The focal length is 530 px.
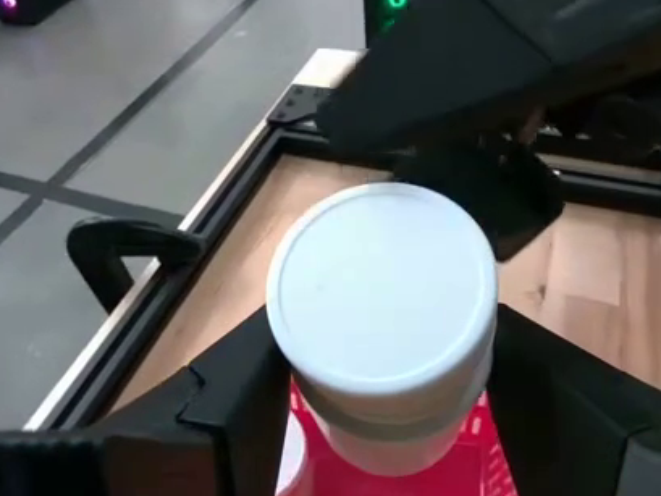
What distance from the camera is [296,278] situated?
0.262 feet

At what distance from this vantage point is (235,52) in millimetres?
2457

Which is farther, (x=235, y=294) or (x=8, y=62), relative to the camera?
(x=8, y=62)

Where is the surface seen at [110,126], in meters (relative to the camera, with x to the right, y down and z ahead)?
(-0.876, -0.484, 2.100)

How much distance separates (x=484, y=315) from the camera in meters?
0.074

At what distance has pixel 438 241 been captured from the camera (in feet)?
0.264

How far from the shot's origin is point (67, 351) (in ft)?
4.510

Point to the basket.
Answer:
(482, 466)

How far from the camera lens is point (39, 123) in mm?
2164

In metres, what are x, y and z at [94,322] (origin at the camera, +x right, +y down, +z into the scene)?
(-0.636, 0.200, 1.430)

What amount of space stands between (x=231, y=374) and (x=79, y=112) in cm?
243.6

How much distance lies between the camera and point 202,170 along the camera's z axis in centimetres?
185.0

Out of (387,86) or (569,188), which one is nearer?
(387,86)

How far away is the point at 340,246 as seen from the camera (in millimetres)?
82

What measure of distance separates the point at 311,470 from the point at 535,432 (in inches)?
6.80

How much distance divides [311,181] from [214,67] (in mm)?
2148

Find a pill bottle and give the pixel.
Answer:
(382, 309)

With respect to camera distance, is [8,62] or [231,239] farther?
[8,62]

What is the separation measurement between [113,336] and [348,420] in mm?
281
